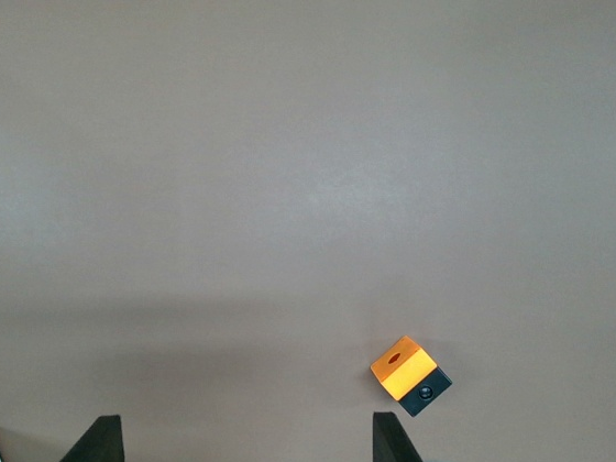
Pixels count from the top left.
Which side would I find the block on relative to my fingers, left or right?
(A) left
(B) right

B

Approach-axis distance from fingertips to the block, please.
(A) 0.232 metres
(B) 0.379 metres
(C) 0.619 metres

B

